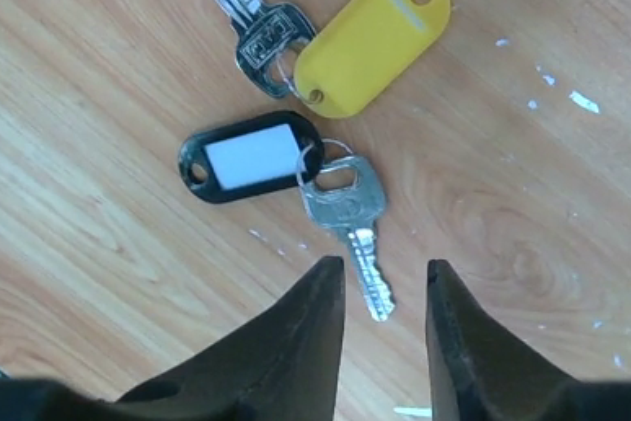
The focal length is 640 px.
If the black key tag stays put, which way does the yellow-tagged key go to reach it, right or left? Left.
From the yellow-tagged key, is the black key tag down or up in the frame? Down.
